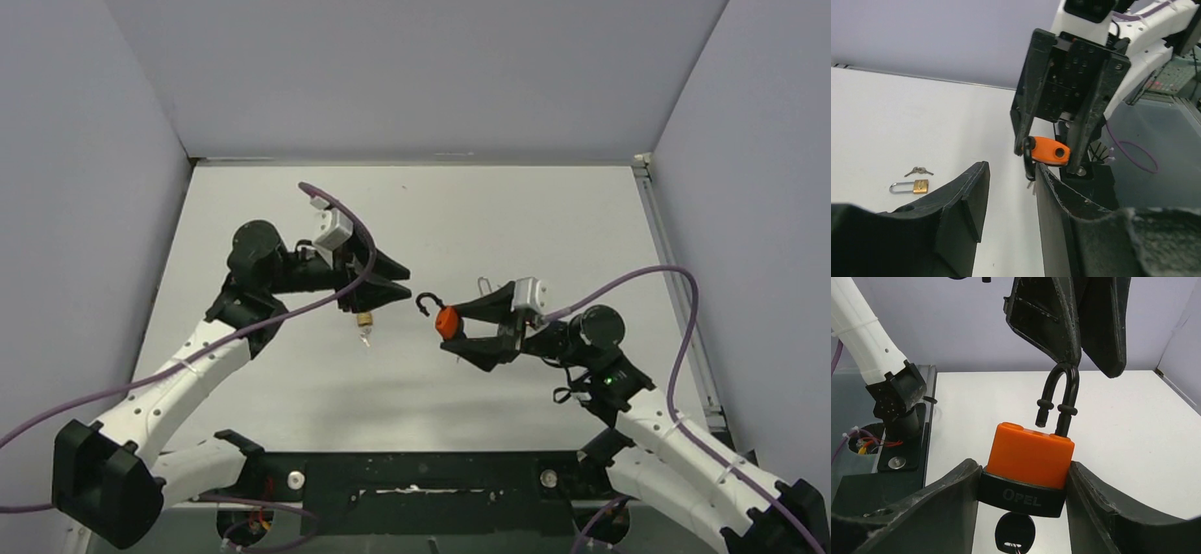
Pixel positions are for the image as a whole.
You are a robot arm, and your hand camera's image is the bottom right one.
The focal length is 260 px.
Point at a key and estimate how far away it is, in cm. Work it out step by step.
Pixel: (1014, 529)
Endpoints: (995, 530), (1034, 537)
Span in pixels = sqrt((1034 - 995)^2 + (537 - 530)^2) = 40 px
Actual span: about 2.1 cm
Distance from the camera = focal length * actual span / span in pixels = 260 * 2.1 / 40 = 13.7 cm
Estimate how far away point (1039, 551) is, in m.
0.389
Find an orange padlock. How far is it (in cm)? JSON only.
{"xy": [1030, 450], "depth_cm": 13.1}
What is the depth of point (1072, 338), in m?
0.162
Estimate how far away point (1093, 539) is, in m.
0.088
